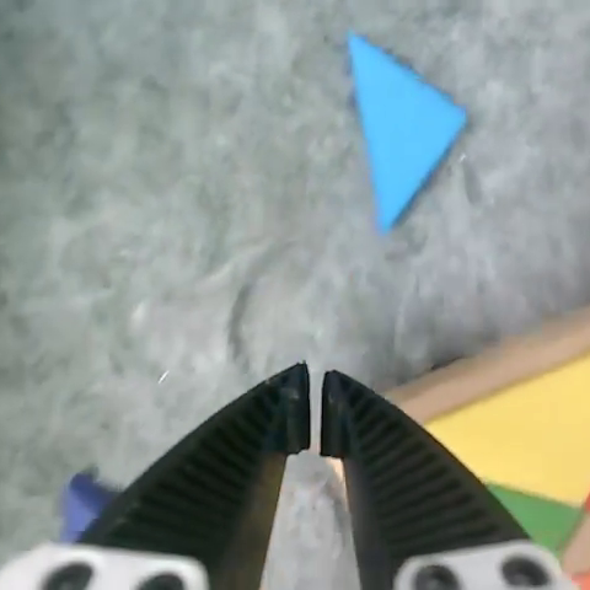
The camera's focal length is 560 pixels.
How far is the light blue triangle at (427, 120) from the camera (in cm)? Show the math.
Actual size: about 2.5 cm
Edge pixels: (364, 132), (465, 114)
Size in pixels = sqrt((465 - 364)^2 + (132 - 114)^2) = 103 px
Distance from the camera = focal length * actual size / size in pixels = 560 * 2.5 / 103 = 13.6 cm
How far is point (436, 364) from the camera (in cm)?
16.6
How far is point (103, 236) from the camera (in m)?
0.15
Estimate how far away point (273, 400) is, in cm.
11.3
